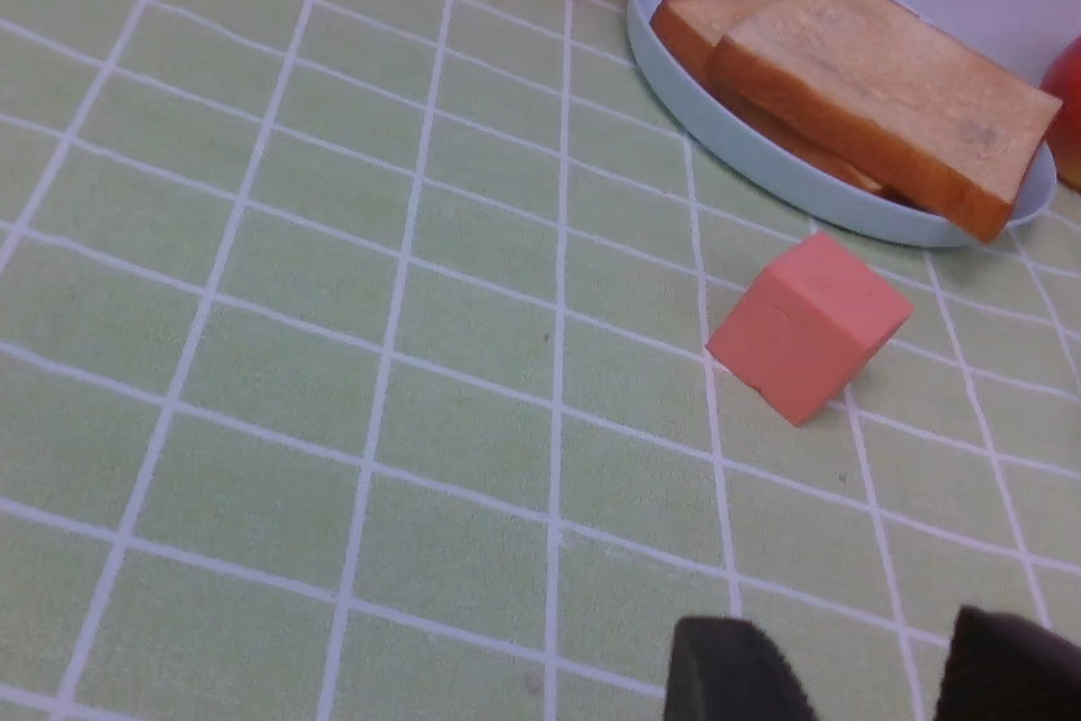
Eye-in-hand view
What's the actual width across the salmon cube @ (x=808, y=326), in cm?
Somewhere near 4.7cm.
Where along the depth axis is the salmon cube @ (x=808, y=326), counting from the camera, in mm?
321mm.
